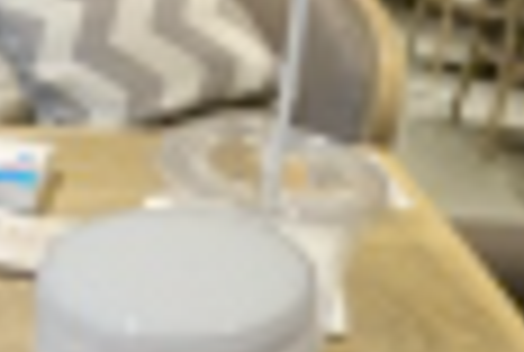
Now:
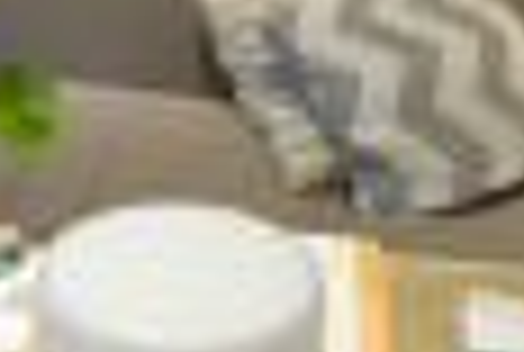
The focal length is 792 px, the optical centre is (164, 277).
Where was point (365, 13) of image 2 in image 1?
out of view
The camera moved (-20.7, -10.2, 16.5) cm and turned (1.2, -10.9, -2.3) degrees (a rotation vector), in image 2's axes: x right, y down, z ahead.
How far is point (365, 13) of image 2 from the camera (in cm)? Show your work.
Match in image 1: out of view, so can't triangulate
Estimated depth ≈ 105.4 cm
